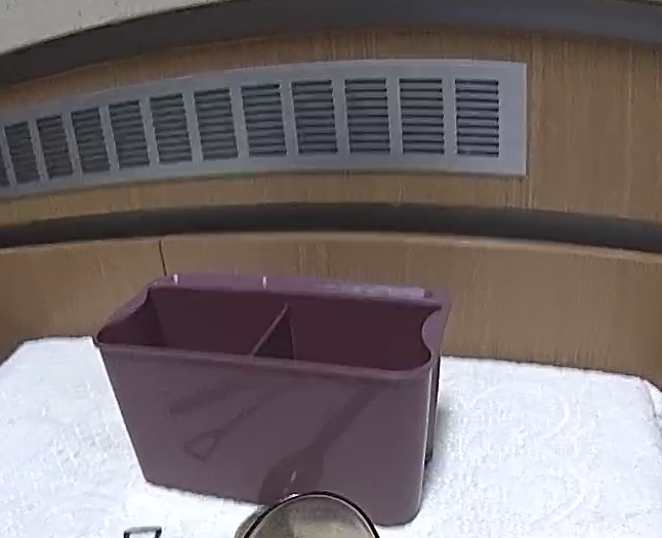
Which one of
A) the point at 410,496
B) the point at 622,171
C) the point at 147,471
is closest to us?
the point at 410,496

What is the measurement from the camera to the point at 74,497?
1.189ft

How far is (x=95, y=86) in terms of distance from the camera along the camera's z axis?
1.531 ft

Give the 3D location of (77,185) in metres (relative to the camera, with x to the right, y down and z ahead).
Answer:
(-0.212, -0.079, 0.507)

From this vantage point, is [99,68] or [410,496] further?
[99,68]

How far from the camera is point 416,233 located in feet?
1.55

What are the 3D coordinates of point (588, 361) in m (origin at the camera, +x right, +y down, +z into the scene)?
(0.202, 0.064, 0.464)

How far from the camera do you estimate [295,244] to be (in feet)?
1.61

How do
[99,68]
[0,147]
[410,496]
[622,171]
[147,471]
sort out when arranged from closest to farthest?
[410,496]
[147,471]
[622,171]
[99,68]
[0,147]

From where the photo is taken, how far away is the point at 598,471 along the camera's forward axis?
1.160ft

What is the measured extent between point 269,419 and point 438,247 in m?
0.21

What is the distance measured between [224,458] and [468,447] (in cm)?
15.5

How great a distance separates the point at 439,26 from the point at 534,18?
0.06 metres

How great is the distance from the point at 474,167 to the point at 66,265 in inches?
14.32

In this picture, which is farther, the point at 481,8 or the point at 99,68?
the point at 99,68

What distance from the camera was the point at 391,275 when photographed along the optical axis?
0.48 meters

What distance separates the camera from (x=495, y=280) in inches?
18.13

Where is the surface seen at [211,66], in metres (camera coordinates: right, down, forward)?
(-0.084, -0.153, 0.443)

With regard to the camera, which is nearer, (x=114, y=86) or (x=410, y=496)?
(x=410, y=496)

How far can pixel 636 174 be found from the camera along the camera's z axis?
1.318 ft

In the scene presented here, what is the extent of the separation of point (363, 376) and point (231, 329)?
12.7 centimetres

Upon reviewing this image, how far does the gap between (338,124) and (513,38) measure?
0.14m

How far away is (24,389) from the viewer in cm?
48.6
